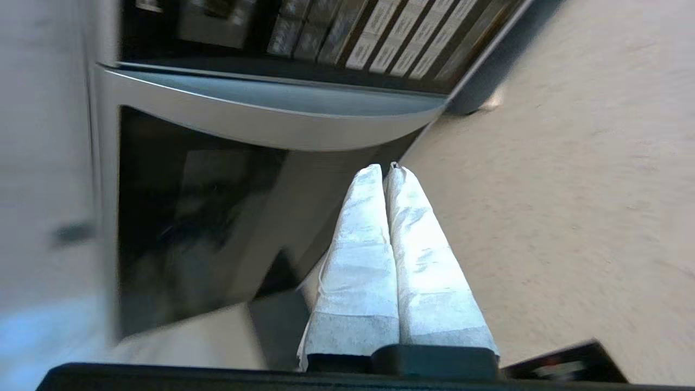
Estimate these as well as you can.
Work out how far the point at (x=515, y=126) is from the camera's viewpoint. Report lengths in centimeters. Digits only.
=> 29.3
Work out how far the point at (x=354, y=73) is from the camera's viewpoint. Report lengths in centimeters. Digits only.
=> 21.3
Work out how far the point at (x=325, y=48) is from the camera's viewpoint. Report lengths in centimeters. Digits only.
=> 18.8
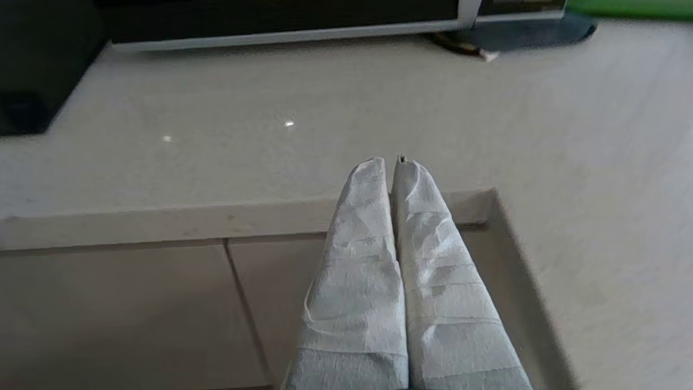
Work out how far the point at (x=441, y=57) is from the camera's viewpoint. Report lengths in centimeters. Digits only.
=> 50.2
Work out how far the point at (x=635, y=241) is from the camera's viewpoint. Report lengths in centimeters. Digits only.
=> 31.5
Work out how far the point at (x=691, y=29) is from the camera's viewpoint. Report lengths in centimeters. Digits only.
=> 52.2
